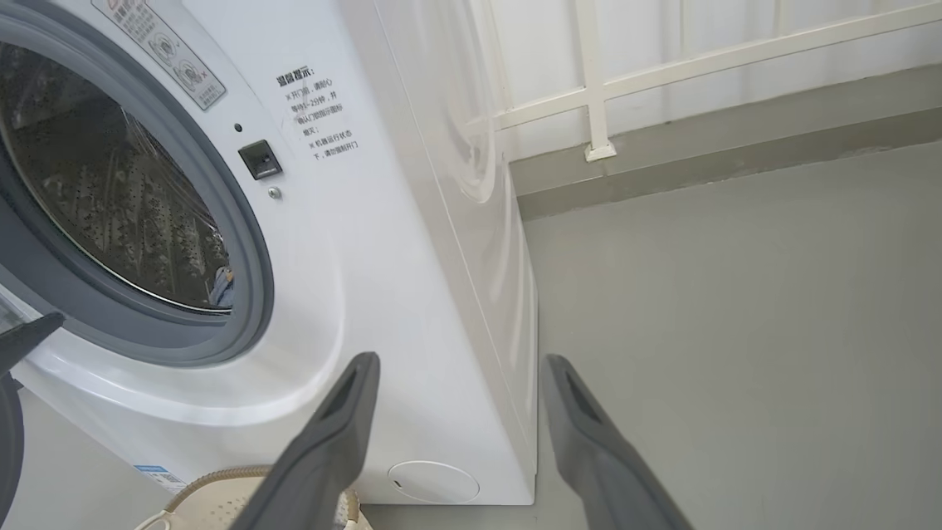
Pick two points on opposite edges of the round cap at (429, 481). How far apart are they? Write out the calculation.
Actual size ≈ 10.4 cm
Edges: (387, 475), (479, 488)
Apparent size = √((479 - 387)² + (488 - 475)²) = 93 px
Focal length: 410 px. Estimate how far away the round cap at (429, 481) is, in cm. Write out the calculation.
Distance from the camera = focal length × actual size / apparent size = 410 × 10.4 / 93 = 45.8 cm
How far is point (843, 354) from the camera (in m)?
0.484
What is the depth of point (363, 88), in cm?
20.3
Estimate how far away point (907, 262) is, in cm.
54.7
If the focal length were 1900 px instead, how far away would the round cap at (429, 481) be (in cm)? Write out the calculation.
Distance from the camera = focal length × actual size / apparent size = 1900 × 10.4 / 93 = 212.5 cm
